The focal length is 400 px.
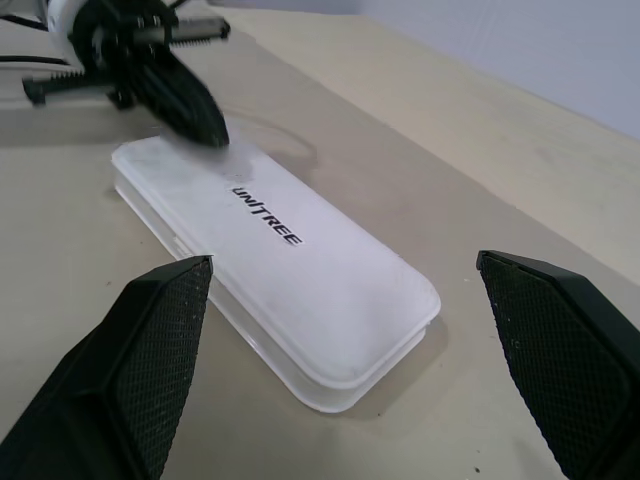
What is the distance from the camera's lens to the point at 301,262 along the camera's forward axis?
0.629 feet

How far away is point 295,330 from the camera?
16.3 centimetres

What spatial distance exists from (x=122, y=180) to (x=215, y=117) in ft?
0.218

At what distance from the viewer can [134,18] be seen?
217mm

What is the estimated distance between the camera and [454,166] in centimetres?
37.7

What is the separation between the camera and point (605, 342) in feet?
0.199

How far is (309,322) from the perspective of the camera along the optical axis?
0.168 metres

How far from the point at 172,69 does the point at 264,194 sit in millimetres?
95

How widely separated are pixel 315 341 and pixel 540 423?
0.318ft

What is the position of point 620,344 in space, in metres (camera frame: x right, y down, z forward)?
(0.047, 0.016, 0.060)

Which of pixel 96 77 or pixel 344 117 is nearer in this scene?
pixel 96 77

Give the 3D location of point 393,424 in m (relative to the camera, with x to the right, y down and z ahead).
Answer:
(0.035, 0.082, 0.174)

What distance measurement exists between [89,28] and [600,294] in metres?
0.274

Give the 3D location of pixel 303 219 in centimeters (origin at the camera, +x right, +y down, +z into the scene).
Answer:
(-0.6, -1.1, 21.7)

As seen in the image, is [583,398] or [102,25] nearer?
[583,398]

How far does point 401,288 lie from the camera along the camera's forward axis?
19.2cm

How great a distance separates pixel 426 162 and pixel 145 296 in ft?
1.101

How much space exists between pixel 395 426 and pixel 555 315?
0.123 m

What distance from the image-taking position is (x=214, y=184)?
0.224 m

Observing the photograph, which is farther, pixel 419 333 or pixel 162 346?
pixel 419 333

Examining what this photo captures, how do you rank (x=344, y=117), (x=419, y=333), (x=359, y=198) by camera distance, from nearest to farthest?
1. (x=419, y=333)
2. (x=359, y=198)
3. (x=344, y=117)

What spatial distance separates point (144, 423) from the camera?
63 millimetres

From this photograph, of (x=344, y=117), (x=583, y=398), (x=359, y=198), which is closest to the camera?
(x=583, y=398)
